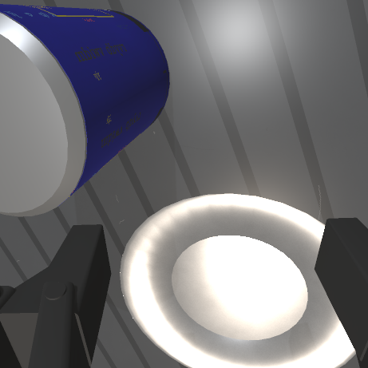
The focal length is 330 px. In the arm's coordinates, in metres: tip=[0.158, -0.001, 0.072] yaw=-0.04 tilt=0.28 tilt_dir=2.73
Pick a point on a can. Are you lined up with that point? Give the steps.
Can: at (31, 98)
Spot straight below the gripper: (241, 136)
Error right in the picture ≈ -0.056 m
Error up in the picture ≈ 0.045 m
Picture right, in the arm's axes = (cos(yaw), sin(yaw)) = (cos(-0.04), sin(-0.04)) = (0.999, -0.040)
Picture up, in the arm's axes = (-sin(yaw), cos(yaw)) = (0.040, 0.999)
Move = error right × picture right + error up × picture up = -0.056 × (0.999, -0.040) + 0.045 × (0.040, 0.999) = (-0.054, 0.047) m
New position = tip + move = (0.158, -0.001) + (-0.054, 0.047) = (0.104, 0.046) m
Distance to move = √((-0.054)² + 0.047²) = 0.072 m
Lined up (within 0.02 m)? 0.072 ≥ 0.02, so no
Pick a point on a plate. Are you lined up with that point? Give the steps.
Plate: at (233, 286)
Spot straight below the gripper: (241, 136)
Error right in the picture ≈ 0.001 m
Error up in the picture ≈ -0.114 m
Picture right, in the arm's axes = (cos(yaw), sin(yaw)) = (cos(-0.04), sin(-0.04)) = (0.999, -0.040)
Picture up, in the arm's axes = (-sin(yaw), cos(yaw)) = (0.040, 0.999)
Move = error right × picture right + error up × picture up = 0.001 × (0.999, -0.040) + (-0.114) × (0.040, 0.999) = (-0.004, -0.114) m
New position = tip + move = (0.158, -0.001) + (-0.004, -0.114) = (0.154, -0.115) m
Distance to move = √((-0.004)² + (-0.114)²) = 0.114 m
Lined up (within 0.02 m)? 0.114 ≥ 0.02, so no
